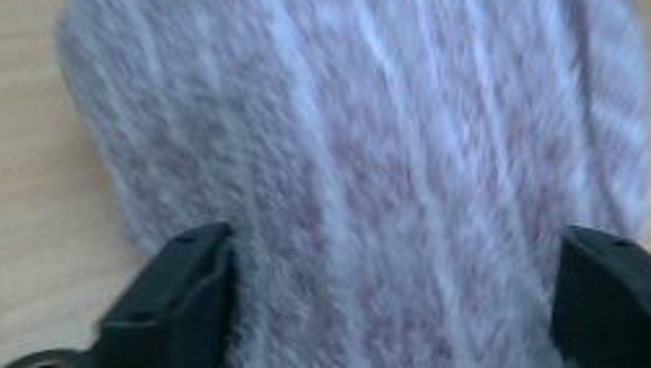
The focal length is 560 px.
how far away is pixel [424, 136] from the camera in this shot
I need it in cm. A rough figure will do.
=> 9
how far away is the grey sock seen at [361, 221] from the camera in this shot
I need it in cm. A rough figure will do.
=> 9
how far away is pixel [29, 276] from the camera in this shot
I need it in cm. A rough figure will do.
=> 13
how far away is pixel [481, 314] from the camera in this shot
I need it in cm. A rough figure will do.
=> 9
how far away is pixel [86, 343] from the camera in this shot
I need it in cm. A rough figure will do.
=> 12
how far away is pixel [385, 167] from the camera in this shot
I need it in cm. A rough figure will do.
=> 9
